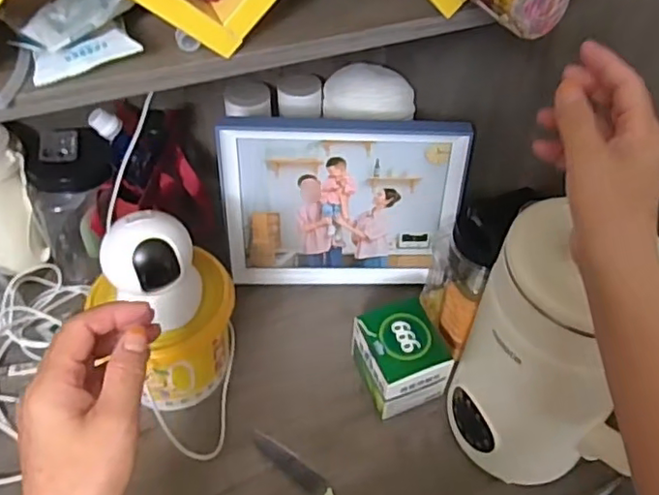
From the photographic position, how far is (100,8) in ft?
1.312

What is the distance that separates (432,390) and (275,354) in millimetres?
186

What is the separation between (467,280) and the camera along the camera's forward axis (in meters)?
0.609

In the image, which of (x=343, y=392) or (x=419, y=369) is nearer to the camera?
(x=419, y=369)

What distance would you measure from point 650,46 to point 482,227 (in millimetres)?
238

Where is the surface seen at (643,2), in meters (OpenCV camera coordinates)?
(0.237, -0.184, 0.406)

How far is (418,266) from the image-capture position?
750 mm

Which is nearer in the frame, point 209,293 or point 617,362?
point 617,362

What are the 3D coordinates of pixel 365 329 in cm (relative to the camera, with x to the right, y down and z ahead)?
(4.0, 8.5, 62.9)

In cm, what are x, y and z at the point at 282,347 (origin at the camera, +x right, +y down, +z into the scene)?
(-5.3, 11.4, 71.4)

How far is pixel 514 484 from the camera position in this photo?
1.976 ft

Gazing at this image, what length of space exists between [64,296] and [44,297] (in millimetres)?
22

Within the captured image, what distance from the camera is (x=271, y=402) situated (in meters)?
0.668

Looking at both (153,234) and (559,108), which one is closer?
(559,108)

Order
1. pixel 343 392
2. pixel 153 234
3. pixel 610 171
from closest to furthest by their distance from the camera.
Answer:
pixel 610 171 < pixel 153 234 < pixel 343 392

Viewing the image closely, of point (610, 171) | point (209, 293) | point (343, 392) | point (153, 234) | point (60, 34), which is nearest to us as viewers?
point (610, 171)

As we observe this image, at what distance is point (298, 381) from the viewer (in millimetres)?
687

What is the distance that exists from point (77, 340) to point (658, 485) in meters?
0.333

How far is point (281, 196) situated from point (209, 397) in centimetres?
23.1

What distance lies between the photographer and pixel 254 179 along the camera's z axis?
26.59 inches

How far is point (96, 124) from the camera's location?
0.651m

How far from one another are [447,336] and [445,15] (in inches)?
14.29

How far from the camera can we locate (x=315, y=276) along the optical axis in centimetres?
76.6
